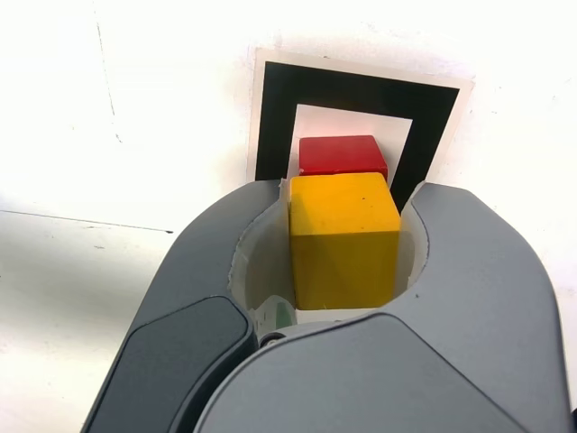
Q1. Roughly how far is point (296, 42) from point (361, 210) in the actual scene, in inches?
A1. Roughly 3.6 inches.

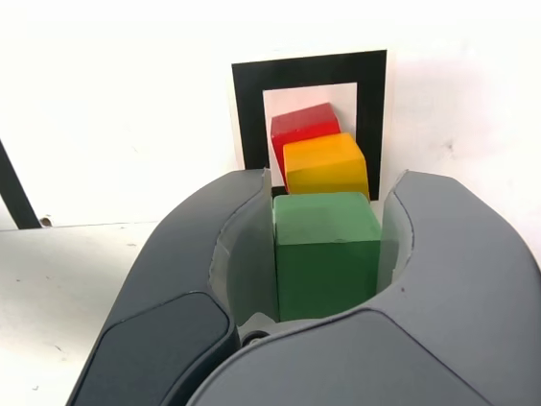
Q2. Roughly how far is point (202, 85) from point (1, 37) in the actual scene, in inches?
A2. Roughly 5.0 inches.

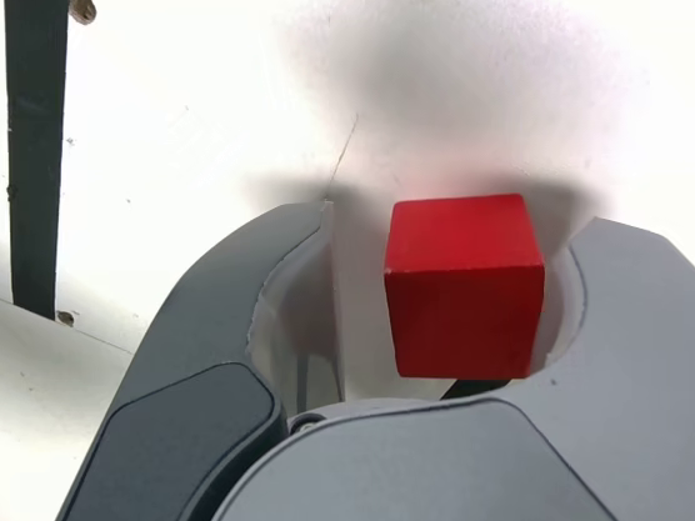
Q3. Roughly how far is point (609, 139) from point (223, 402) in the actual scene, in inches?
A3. Roughly 5.1 inches.

